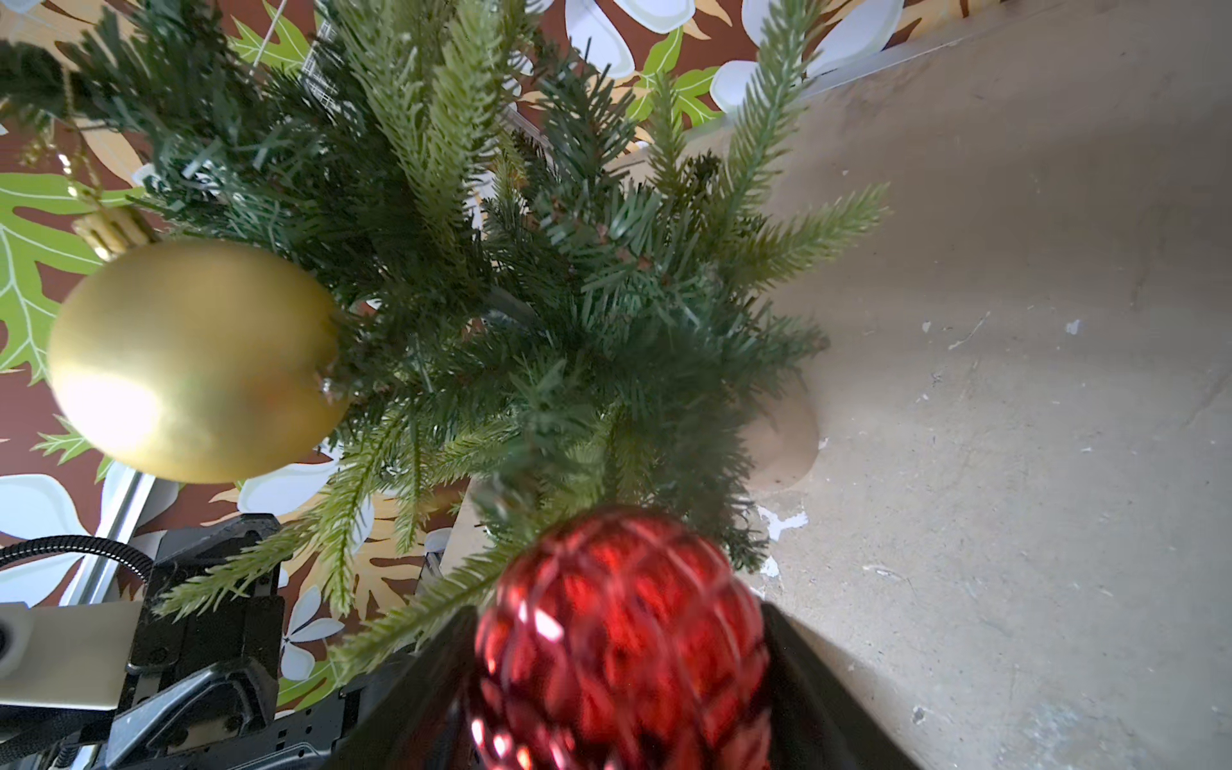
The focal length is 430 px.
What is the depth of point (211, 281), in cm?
9.8
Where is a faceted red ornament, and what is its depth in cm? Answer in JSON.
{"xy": [622, 653], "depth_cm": 6.6}
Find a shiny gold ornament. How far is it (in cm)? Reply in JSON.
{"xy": [194, 338], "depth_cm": 9.4}
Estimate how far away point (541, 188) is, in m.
0.129
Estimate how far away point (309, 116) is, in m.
0.134
